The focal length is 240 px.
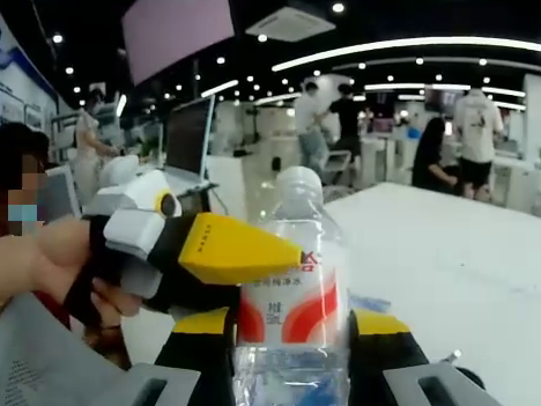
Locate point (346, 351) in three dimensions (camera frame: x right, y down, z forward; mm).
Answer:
(28, 58, 80)

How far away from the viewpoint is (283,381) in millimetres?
74

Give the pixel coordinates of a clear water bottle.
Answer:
(295,300)

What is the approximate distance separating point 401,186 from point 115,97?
441.4 cm

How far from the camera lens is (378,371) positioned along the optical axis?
5.8cm

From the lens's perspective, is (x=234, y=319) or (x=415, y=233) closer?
(x=234, y=319)

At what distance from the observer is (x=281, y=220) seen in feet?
0.398

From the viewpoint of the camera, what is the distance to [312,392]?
71 mm

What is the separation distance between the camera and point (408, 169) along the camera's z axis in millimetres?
3266

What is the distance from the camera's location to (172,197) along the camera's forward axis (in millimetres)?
198

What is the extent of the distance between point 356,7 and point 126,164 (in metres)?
3.603

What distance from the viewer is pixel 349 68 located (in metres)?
4.213

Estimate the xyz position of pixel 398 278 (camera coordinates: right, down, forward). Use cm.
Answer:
(24.3, 14.5, 40.9)

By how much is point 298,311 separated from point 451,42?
14.313 feet

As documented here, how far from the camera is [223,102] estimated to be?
14.955 ft

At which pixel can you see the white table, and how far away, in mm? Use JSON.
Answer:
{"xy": [494, 279], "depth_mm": 325}

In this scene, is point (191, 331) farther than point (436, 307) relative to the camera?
No

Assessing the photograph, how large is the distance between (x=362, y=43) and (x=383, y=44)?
37.3cm

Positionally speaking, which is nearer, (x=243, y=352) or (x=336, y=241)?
(x=243, y=352)
